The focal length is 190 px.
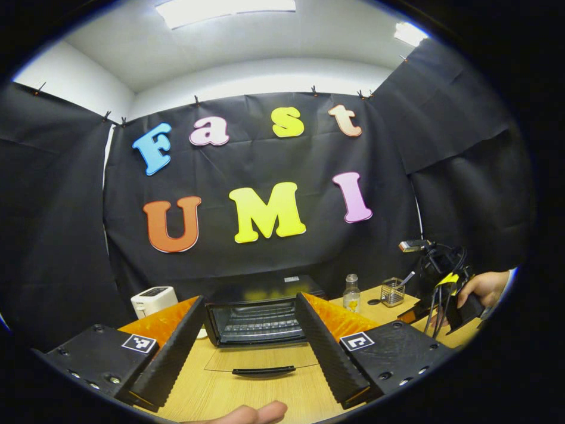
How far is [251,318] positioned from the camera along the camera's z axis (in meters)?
0.56

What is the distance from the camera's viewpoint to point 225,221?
0.85m

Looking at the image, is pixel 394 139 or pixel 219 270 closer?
pixel 219 270

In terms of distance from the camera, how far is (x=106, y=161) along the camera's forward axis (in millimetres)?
704

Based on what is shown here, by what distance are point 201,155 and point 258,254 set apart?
2.061 ft

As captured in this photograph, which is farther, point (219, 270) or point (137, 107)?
point (137, 107)

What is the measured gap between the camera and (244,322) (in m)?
0.52

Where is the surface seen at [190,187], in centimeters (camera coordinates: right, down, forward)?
(-44.4, -13.9, 84.3)

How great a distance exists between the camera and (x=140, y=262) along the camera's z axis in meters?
0.71

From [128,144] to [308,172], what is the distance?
3.488 ft

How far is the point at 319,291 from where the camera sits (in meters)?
0.45

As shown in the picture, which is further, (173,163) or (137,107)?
(137,107)

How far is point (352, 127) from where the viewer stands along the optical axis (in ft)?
3.37

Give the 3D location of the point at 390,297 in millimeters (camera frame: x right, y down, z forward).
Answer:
(373, 311, 496)

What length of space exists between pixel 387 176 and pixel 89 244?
1.58 meters

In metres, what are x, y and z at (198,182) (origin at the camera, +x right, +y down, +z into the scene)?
(-0.404, -0.169, 0.854)

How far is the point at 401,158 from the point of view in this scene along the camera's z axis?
0.99 meters

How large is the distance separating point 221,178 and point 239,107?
1.766 ft

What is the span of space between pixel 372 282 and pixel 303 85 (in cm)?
150.5

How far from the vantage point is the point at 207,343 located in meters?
0.43

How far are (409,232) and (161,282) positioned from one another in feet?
4.33
